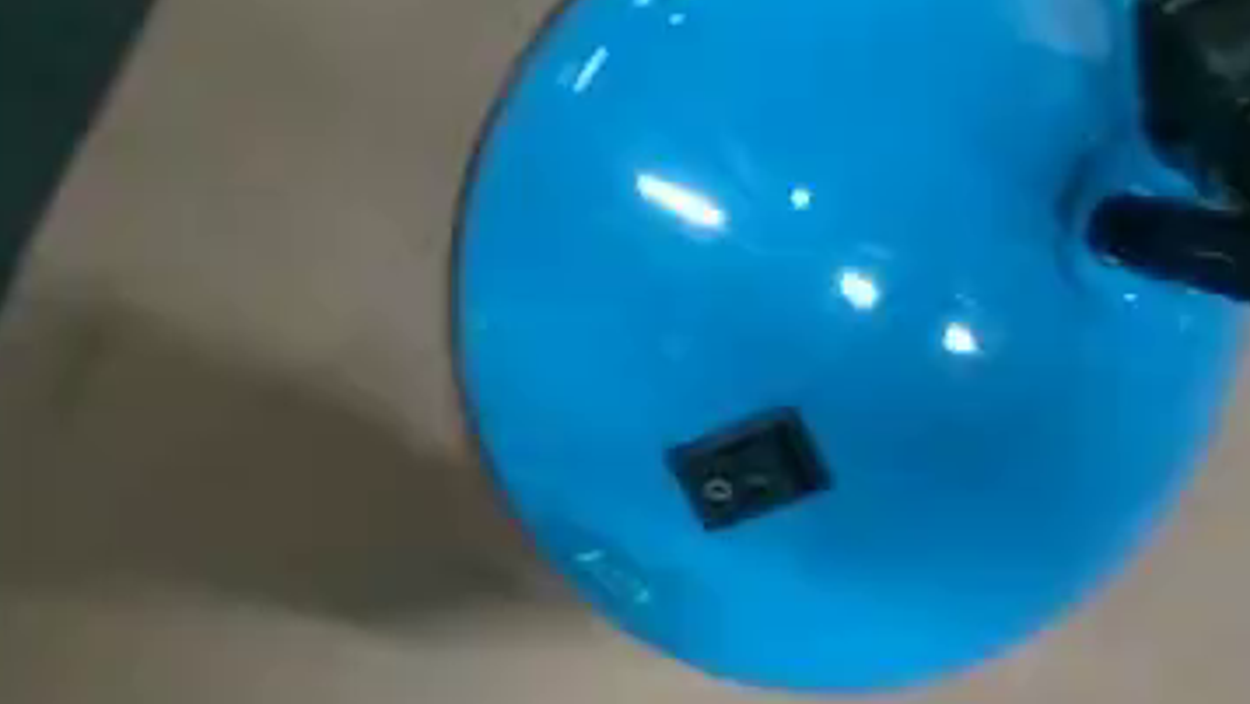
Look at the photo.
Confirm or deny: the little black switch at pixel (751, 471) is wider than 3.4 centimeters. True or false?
false

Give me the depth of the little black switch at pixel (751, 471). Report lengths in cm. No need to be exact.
19 centimeters

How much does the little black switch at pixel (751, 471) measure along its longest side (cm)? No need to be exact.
2 centimeters

